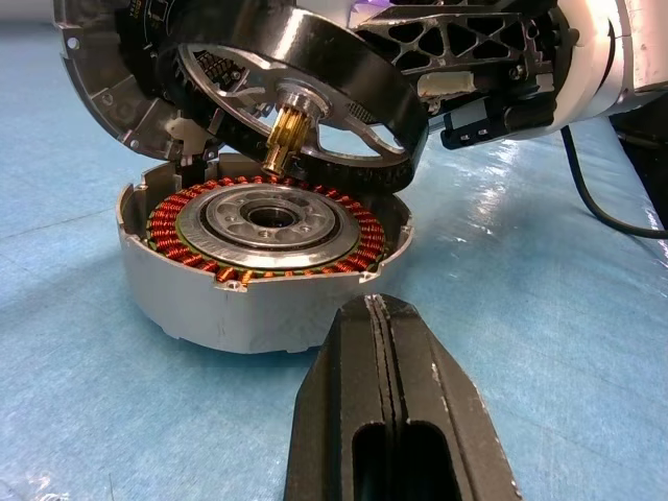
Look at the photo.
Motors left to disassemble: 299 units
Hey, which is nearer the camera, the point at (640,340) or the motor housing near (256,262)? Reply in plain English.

The motor housing near (256,262).

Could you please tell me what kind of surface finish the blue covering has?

Shiny and slightly wrinkled

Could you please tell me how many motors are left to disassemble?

299 units

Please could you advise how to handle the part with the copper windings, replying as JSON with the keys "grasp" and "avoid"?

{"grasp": "hold the outer wall of the grey casing", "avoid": "pressing on or scraping the copper windings"}

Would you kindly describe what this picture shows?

A black gripper points towards a partly disassembled motor with copper windings in a grey casing, while another robotic arm holds a black ring-shaped part with a brass-coloured gear above it on a blue surface.

